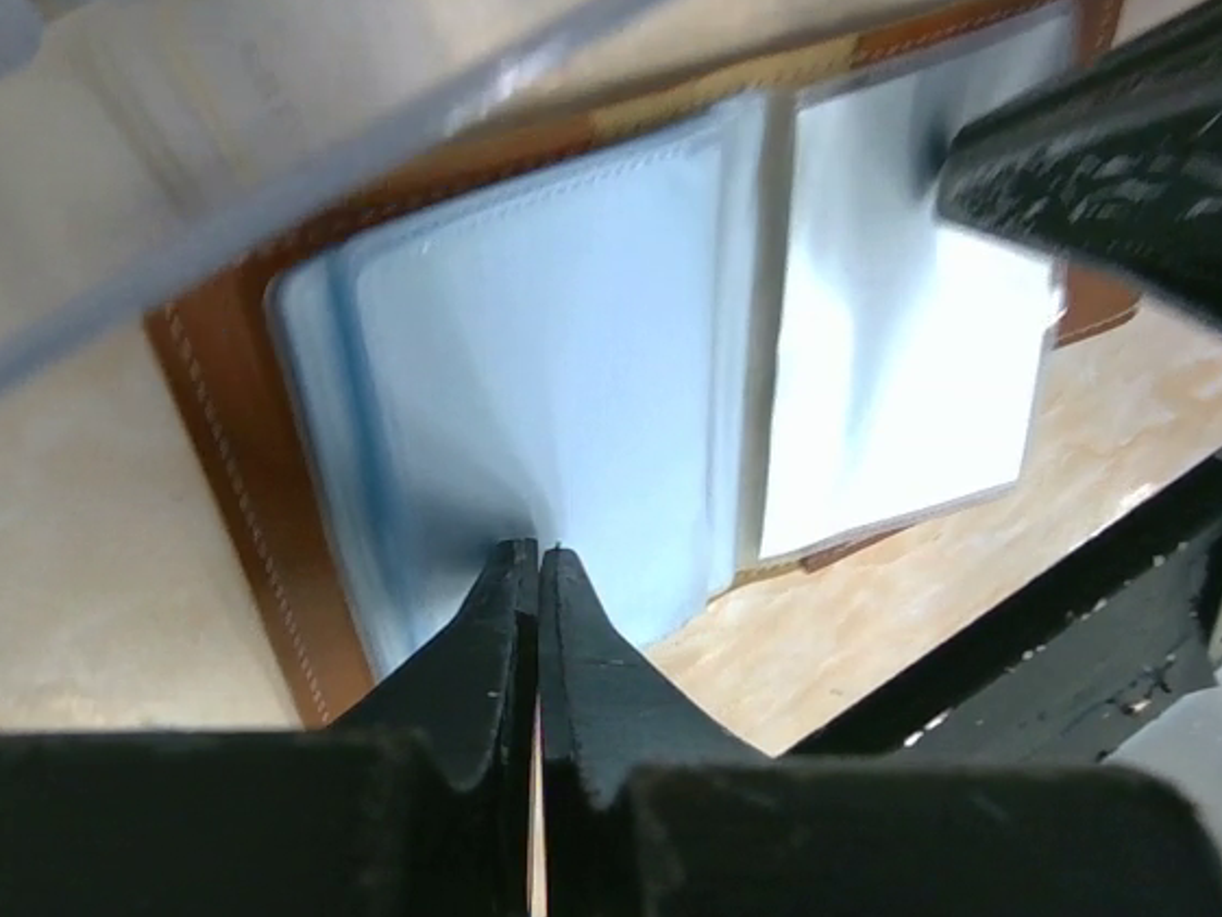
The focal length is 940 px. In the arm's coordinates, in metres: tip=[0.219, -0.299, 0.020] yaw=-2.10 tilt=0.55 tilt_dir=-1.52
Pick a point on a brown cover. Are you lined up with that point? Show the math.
Brown cover: pixel (221, 364)
Going straight down, the gripper lands at: (512, 545)
Offset right in the image ≈ -0.039 m
Offset up in the image ≈ 0.043 m
Image right, in the arm's axes = (cos(yaw), sin(yaw)) = (cos(-2.10), sin(-2.10)) = (-0.505, -0.863)
Image up, in the arm's axes = (-sin(yaw), cos(yaw)) = (0.863, -0.505)
Move = offset right × image right + offset up × image up = -0.039 × (-0.505, -0.863) + 0.043 × (0.863, -0.505) = (0.057, 0.012) m
New position = tip + move = (0.219, -0.299) + (0.057, 0.012) = (0.276, -0.287) m
Length of the move = √(0.057² + 0.012²) = 0.058 m
Lined up (within 0.02 m)? 0.058 ≥ 0.02, so no
